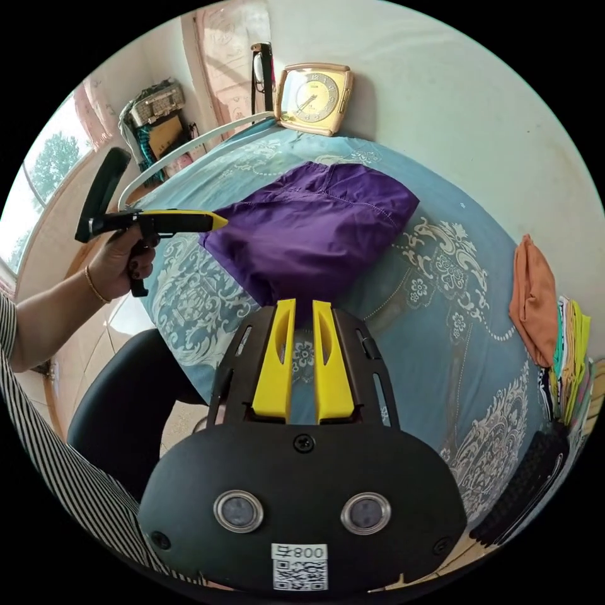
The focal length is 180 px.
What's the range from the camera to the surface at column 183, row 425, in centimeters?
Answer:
81.0
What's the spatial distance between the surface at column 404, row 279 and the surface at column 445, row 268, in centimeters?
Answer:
15.2
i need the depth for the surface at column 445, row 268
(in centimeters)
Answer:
36.5
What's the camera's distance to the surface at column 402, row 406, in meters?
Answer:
0.257
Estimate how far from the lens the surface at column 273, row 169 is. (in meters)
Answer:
0.517
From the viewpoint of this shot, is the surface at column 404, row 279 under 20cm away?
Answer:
no
